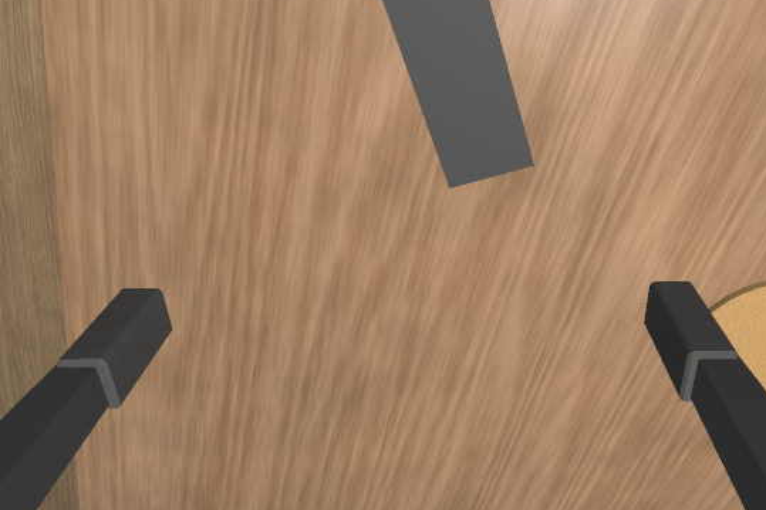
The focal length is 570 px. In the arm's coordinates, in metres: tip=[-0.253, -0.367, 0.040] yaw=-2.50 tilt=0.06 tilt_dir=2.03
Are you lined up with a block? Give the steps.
Block: at (456, 64)
Spot straight below the gripper: (433, 91)
Error right in the picture ≈ 0.010 m
Error up in the picture ≈ 0.011 m
Picture right, in the arm's axes = (cos(yaw), sin(yaw)) = (cos(-2.50), sin(-2.50)) = (-0.801, -0.598)
Picture up, in the arm's axes = (-sin(yaw), cos(yaw)) = (0.598, -0.801)
Move = error right × picture right + error up × picture up = 0.010 × (-0.801, -0.598) + 0.011 × (0.598, -0.801) = (-0.001, -0.015) m
Target = tip + move = (-0.253, -0.367) + (-0.001, -0.015) = (-0.254, -0.382) m
Length of the move = √((-0.001)² + (-0.015)²) = 0.015 m
Lined up (within 0.02 m)? 0.015 < 0.02, so yes
